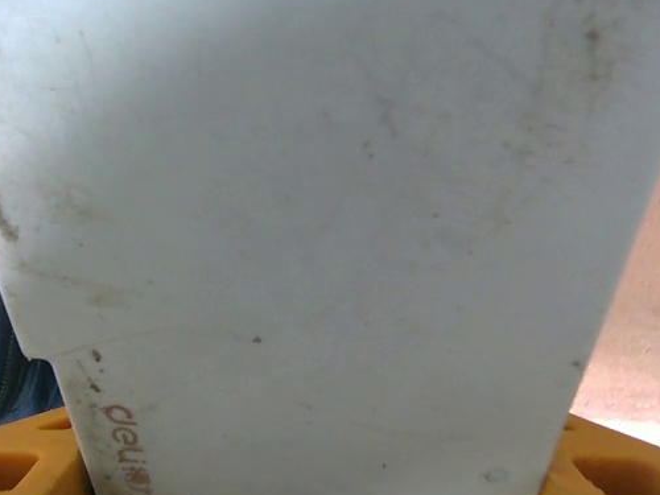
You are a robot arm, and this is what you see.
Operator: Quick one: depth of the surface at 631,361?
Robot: Around 6.5 inches
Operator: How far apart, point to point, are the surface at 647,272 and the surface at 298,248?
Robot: Around 5.8 inches
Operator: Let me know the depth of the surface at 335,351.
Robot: Around 2.2 inches
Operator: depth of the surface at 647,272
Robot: Around 6.2 inches
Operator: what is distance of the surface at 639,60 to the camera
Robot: Around 1.6 inches
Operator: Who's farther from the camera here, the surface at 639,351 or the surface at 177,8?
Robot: The surface at 639,351
